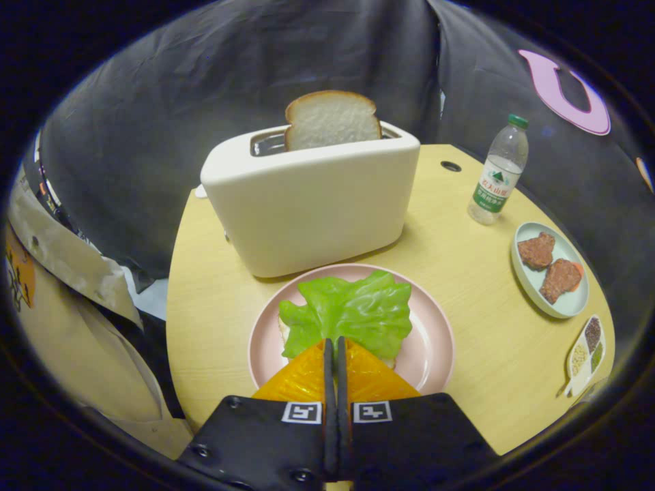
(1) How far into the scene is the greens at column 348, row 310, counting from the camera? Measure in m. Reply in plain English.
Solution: The scene depth at the greens at column 348, row 310 is 0.150m.
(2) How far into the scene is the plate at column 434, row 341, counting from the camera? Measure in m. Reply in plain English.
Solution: The scene depth at the plate at column 434, row 341 is 0.186m.
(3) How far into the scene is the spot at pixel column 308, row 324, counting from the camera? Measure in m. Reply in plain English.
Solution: The scene depth at the spot at pixel column 308, row 324 is 0.150m.
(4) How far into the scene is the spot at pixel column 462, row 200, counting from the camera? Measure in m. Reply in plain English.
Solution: The scene depth at the spot at pixel column 462, row 200 is 0.371m.
